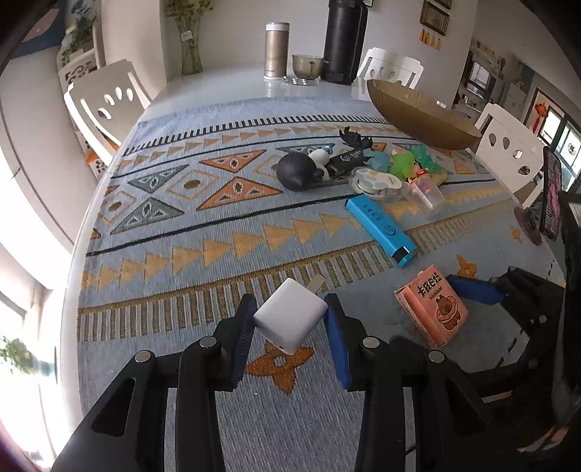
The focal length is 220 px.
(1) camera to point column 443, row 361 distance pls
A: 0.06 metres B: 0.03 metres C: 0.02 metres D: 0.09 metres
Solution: A
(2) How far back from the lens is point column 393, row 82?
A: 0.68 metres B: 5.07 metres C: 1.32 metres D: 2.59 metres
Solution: A
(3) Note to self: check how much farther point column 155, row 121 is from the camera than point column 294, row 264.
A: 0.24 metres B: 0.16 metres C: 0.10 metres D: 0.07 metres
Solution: B
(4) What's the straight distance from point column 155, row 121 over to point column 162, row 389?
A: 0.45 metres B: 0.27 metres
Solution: A
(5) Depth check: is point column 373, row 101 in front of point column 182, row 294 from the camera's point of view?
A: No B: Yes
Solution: A
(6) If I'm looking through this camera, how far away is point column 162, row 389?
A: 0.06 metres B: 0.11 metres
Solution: A
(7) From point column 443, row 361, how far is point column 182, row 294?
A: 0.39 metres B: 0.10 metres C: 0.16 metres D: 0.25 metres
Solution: C
